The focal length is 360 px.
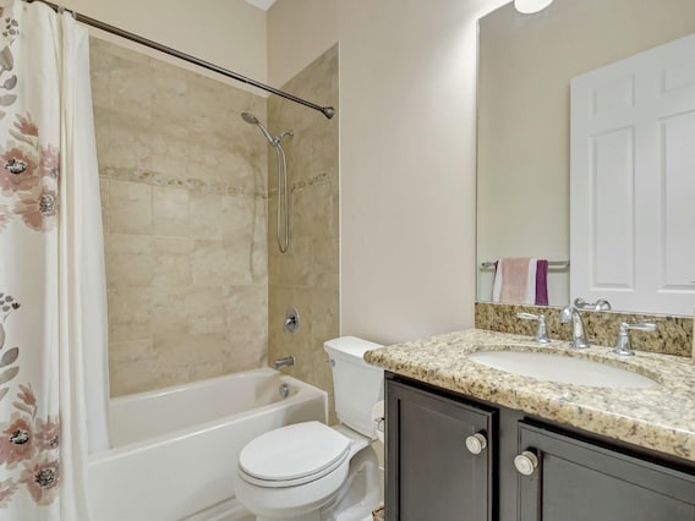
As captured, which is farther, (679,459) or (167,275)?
(167,275)

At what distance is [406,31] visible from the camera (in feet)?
4.83

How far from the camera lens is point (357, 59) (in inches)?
67.8

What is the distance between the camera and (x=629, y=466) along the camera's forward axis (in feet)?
1.60

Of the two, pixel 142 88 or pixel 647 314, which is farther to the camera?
pixel 142 88

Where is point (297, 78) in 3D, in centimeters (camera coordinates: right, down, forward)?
(-29, -110, 216)

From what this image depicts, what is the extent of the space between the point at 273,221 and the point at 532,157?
170cm

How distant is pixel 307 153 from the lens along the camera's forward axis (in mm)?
2074

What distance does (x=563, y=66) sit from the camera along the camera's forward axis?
1048mm

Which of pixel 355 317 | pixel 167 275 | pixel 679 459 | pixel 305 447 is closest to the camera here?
pixel 679 459

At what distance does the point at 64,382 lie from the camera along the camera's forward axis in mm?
1204

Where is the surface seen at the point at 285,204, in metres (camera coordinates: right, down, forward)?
(-0.39, -0.35, 2.27)

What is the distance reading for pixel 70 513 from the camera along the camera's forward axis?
1.20 m

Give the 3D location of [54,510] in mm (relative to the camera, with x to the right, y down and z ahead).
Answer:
(-930, 797, 1177)

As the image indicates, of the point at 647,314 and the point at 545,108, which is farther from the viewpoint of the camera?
the point at 545,108

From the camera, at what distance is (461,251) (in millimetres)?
1276

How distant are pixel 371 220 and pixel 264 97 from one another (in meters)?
1.39

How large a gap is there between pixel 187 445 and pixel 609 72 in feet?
6.33

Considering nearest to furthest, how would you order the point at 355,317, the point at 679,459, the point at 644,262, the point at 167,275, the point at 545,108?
the point at 679,459 → the point at 644,262 → the point at 545,108 → the point at 355,317 → the point at 167,275

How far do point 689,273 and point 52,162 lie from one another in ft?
6.09

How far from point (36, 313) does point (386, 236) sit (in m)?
1.27

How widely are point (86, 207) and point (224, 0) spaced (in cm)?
172

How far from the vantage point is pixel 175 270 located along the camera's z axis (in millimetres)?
2103
